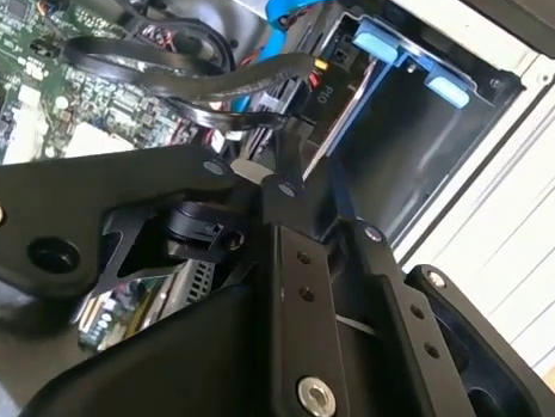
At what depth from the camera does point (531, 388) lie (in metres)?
0.093

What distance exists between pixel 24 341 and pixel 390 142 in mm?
222

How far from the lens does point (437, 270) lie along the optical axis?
0.123 m

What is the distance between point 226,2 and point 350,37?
0.516 feet

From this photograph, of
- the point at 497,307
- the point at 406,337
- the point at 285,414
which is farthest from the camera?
the point at 497,307

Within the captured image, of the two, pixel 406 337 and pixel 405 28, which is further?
pixel 405 28

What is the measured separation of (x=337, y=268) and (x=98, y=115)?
0.866 feet

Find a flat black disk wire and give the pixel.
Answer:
(161, 68)

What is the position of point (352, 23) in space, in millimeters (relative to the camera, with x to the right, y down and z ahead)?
(27, -67, 167)

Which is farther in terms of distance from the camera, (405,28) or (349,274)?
(405,28)

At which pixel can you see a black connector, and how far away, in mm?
(314,83), 177 mm

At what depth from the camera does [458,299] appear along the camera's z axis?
0.378 ft

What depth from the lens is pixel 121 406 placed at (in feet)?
0.208

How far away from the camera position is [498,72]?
6.41 inches

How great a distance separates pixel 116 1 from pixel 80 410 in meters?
0.298

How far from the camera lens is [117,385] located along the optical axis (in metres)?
0.066

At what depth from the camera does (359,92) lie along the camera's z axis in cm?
18.3

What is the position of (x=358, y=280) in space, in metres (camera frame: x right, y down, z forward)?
(0.019, 0.016, 0.110)

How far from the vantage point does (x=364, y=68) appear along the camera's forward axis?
17.6 cm
